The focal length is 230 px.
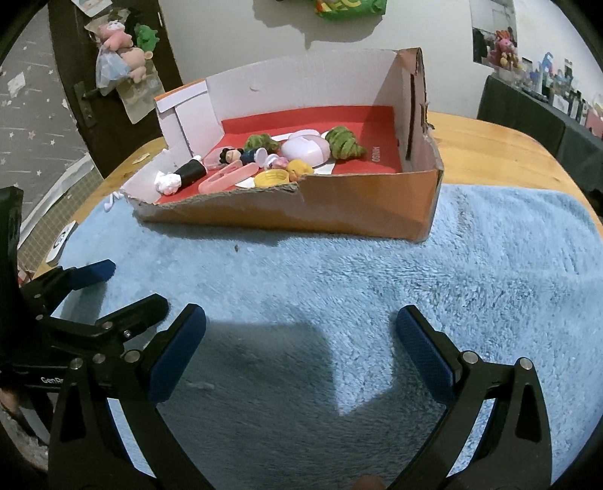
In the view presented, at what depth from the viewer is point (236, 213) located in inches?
5.91

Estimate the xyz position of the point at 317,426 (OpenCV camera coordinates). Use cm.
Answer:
(0.8, 8.5, 8.1)

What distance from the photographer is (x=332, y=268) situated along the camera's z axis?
0.139 meters

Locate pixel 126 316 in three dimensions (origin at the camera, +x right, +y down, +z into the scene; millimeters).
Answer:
(-102, 44, 103)

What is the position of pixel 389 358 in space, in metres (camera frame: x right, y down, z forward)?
(0.044, 0.057, 0.097)

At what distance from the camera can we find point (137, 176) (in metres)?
0.206

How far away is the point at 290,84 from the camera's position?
0.867 ft

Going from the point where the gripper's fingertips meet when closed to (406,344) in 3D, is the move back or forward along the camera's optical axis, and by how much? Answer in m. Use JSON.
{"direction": "back", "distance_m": 0.036}

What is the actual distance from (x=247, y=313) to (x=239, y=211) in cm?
6.4

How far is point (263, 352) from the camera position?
4.36 inches

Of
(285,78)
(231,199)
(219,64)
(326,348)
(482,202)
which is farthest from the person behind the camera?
(219,64)

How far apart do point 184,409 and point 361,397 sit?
9.5cm

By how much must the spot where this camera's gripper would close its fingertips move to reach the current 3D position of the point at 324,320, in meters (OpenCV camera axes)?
(0.012, 0.006, -0.011)

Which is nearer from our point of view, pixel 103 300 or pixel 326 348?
pixel 326 348

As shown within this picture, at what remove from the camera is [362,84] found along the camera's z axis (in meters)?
0.237

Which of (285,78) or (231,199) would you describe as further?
(285,78)

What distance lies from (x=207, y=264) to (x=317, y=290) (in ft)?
0.276

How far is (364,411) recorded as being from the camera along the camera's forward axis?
82 millimetres

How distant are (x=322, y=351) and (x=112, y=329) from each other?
0.112 m

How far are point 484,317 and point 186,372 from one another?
0.173 meters

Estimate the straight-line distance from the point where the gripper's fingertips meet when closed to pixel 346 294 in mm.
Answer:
26

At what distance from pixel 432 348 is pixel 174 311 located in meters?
0.151

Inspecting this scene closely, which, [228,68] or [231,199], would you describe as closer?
[231,199]

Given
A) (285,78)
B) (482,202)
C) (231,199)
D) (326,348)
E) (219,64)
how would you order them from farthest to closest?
(219,64)
(285,78)
(482,202)
(231,199)
(326,348)

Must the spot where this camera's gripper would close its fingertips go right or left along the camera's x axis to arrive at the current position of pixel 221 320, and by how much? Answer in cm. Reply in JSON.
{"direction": "left", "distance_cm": 4.7}

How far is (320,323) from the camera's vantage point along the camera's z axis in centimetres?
11.8

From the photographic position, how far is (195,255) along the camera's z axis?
16.9 centimetres
